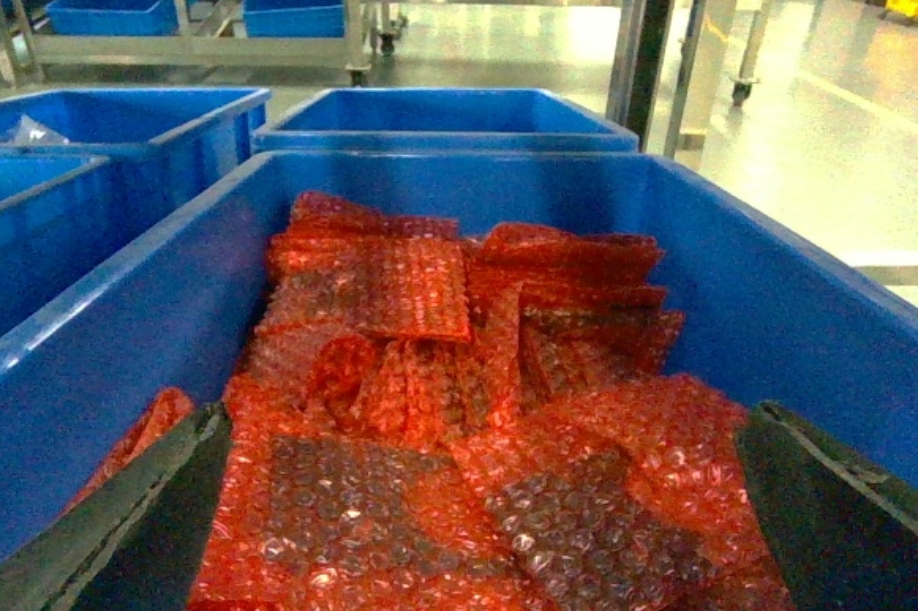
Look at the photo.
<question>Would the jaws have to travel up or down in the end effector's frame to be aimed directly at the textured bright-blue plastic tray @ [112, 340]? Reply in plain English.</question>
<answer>It's down in the gripper's frame.</answer>
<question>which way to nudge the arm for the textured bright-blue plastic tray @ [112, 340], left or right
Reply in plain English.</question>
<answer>Pretty sure it's left.</answer>
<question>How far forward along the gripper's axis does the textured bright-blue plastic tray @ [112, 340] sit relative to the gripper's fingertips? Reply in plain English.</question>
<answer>The textured bright-blue plastic tray @ [112, 340]: 14.4 cm.</answer>
